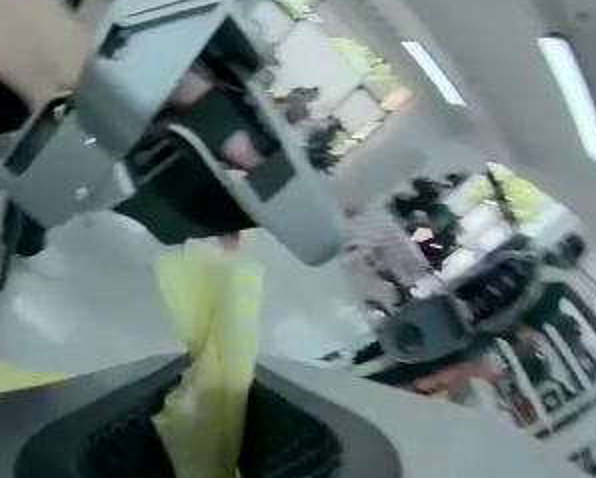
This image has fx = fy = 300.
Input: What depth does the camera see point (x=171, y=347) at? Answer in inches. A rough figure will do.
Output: 47
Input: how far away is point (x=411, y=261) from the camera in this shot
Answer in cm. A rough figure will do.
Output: 369
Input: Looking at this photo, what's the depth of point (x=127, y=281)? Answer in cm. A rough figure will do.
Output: 121
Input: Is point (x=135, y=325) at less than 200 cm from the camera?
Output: yes
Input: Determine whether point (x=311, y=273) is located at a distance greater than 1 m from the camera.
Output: yes
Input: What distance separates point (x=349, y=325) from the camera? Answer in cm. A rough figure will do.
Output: 282
